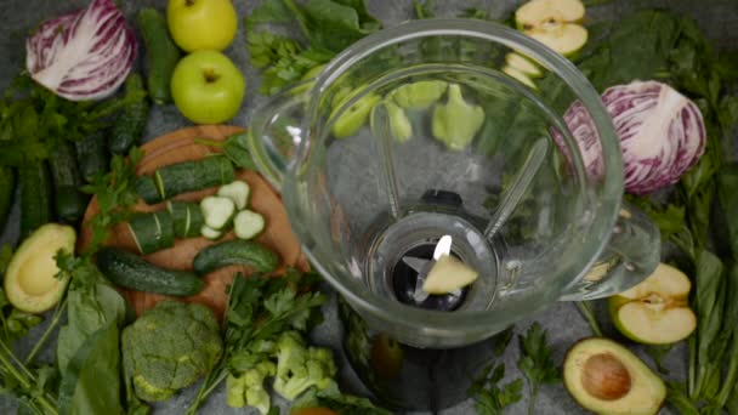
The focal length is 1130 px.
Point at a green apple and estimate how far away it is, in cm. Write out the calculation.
Pixel: (656, 308)
Edge pixels: (616, 325), (688, 294)
Apparent size = sqrt((688 - 616)**2 + (325 - 294)**2) = 78 px
Actual size ~ 7.1 cm
Distance = focal length * actual size / apparent size = 1130 * 7.1 / 78 = 102.9 cm
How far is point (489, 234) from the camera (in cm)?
88.2
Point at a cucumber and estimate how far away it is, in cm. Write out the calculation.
Pixel: (145, 274)
Edge pixels: (97, 260), (200, 290)
Apparent size = sqrt((200 - 97)**2 + (290 - 260)**2) = 107 px
Actual size ~ 9.7 cm
Distance = focal length * actual size / apparent size = 1130 * 9.7 / 107 = 102.4 cm
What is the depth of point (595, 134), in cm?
76.4
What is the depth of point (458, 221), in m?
0.89
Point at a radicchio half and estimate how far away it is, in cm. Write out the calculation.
Pixel: (642, 134)
Edge pixels: (554, 134), (705, 138)
Apparent size = sqrt((705 - 554)**2 + (138 - 134)**2) = 151 px
Actual size ~ 13.8 cm
Distance = focal length * actual size / apparent size = 1130 * 13.8 / 151 = 103.3 cm
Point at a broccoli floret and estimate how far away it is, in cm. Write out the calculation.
Pixel: (170, 348)
Edge pixels: (126, 381), (211, 312)
Apparent size = sqrt((211 - 126)**2 + (381 - 312)**2) = 109 px
Actual size ~ 9.6 cm
Distance = focal length * actual size / apparent size = 1130 * 9.6 / 109 = 99.5 cm
